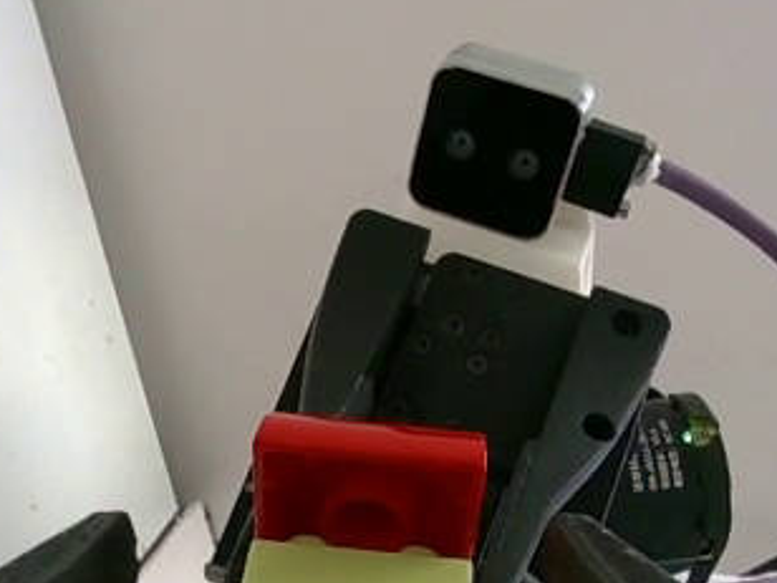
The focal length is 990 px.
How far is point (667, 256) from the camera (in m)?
0.761
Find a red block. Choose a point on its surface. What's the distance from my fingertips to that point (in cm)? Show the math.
Where the fingertips would meet: at (352, 532), depth ≈ 14.9 cm
Red block: at (354, 485), depth ≈ 14.0 cm
Forward = object depth - fingertip depth = 14.0 - 14.9 = -0.9 cm
Right of the fingertips ≈ 0.1 cm
Down from the fingertips ≈ -0.8 cm
Total distance = sqrt(forward^2 + right^2 + down^2) = sqrt((-0.9)^2 + 0.1^2 + (-0.8)^2) = 1.2 cm
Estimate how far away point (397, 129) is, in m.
0.734
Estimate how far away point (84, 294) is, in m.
0.680
